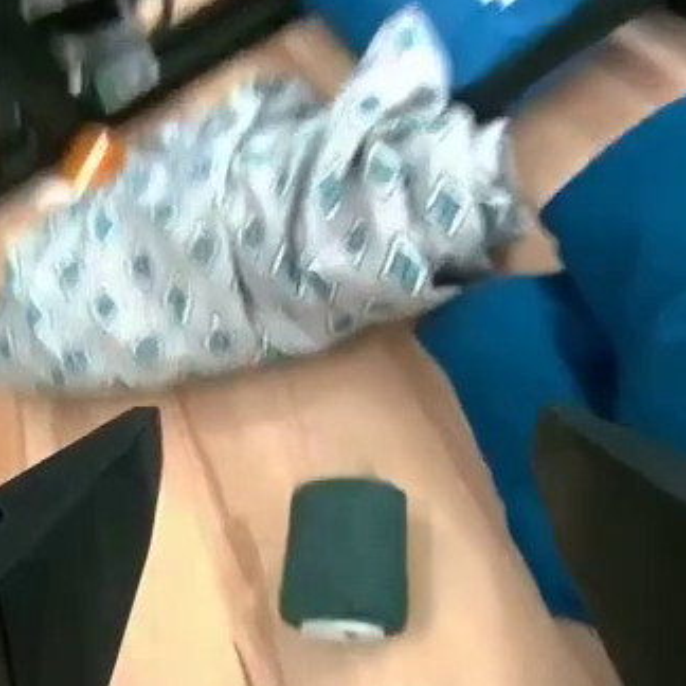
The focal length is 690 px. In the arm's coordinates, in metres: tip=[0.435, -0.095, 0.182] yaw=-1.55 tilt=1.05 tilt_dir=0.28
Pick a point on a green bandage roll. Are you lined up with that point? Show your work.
Green bandage roll: pixel (346, 572)
Spot straight below the gripper: (535, 662)
Error right in the image ≈ -0.054 m
Error up in the image ≈ 0.026 m
Image right, in the arm's axes = (cos(yaw), sin(yaw)) = (cos(-1.55), sin(-1.55)) = (0.021, -1.000)
Image up, in the arm's axes = (-sin(yaw), cos(yaw)) = (1.000, 0.021)
Move = error right · image right + error up · image up = -0.054 · (0.021, -1.000) + 0.026 · (1.000, 0.021) = (0.025, 0.055) m
New position = tip + move = (0.435, -0.095) + (0.025, 0.055) = (0.460, -0.040) m
Length of the move = √(0.025² + 0.055²) = 0.060 m
Lined up (within 0.02 m)? 0.060 ≥ 0.02, so no
